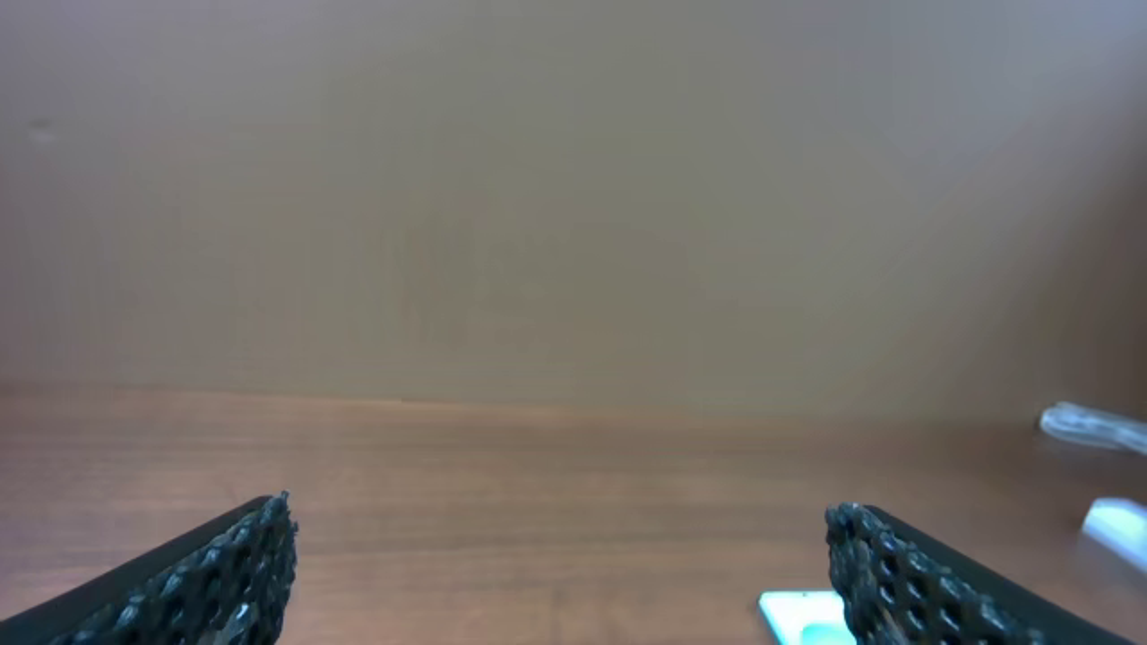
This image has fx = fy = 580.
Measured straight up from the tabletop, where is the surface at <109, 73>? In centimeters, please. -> 30.2 cm
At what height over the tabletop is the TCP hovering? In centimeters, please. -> 23.2 cm
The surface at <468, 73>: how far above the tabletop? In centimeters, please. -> 34.3 cm
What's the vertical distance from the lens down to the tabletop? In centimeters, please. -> 29.2 cm
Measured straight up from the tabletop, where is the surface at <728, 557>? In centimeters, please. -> 0.0 cm
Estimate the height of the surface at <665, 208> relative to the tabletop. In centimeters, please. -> 23.9 cm
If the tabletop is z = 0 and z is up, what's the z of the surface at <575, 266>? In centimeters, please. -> 16.8 cm
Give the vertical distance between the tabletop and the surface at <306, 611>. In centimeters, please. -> 0.0 cm
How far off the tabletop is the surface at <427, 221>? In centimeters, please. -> 20.0 cm
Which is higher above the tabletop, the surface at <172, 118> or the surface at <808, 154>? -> the surface at <808, 154>
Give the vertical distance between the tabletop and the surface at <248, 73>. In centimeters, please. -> 31.7 cm
